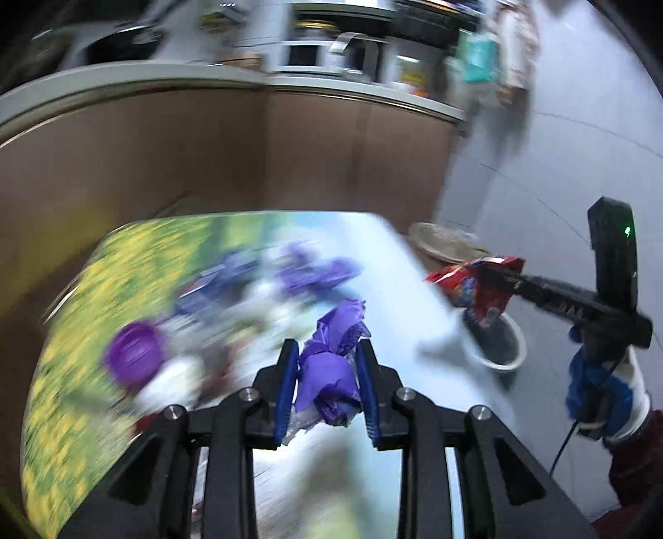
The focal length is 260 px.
**Question:** What's the distance from my viewpoint to the surface at column 418, row 281?
**Answer:** About 14.9 inches.

**Question:** Are the camera and the white-rimmed trash bin near column 497, row 344 less than 20 inches apart? Write 1 for yes and 0 for no.
**Answer:** 0

**Question:** Measure the surface at column 417, row 197 to the purple lid near column 135, row 353, straight line.
**Answer:** About 49.8 inches.

**Question:** The table near column 394, row 249 and the red bag near column 477, row 286: which one is nearer to the camera?
**Answer:** The red bag.

**Question:** Estimate the camera's range to the surface at column 449, row 437.
**Answer:** About 2.4 inches.

